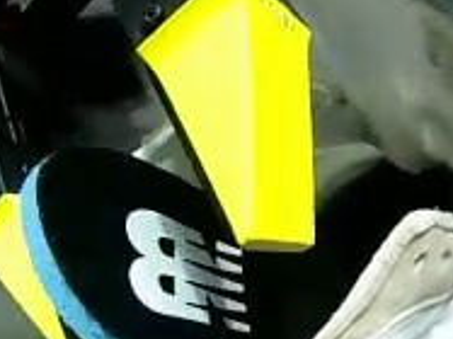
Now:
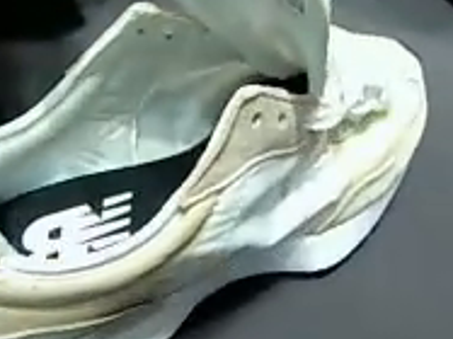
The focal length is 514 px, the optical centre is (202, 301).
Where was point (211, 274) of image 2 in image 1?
out of view
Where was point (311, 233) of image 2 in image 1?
out of view
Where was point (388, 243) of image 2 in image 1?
out of view
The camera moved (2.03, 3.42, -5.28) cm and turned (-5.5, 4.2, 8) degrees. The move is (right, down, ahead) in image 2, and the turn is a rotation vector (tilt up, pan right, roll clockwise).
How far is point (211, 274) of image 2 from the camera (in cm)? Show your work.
Match in image 1: out of view, so can't triangulate
Estimated depth ≈ 20.9 cm
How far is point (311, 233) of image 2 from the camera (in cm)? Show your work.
Match in image 1: out of view, so can't triangulate
Estimated depth ≈ 23.0 cm
